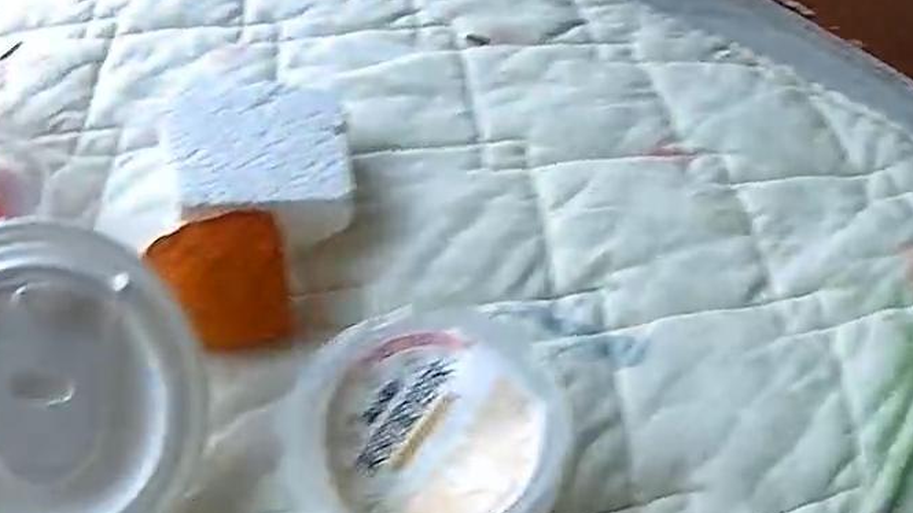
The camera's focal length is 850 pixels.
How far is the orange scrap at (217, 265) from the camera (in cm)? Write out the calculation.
Actual span ≈ 4.2 cm
Edges: (210, 215), (230, 355)
Span in pixels = sqrt((230 - 210)^2 + (355 - 215)^2) = 141 px
Distance = focal length * actual span / span in pixels = 850 * 4.2 / 141 = 25.3 cm
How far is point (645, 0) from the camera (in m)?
0.393
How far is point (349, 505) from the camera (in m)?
0.208
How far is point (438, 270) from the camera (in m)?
0.272
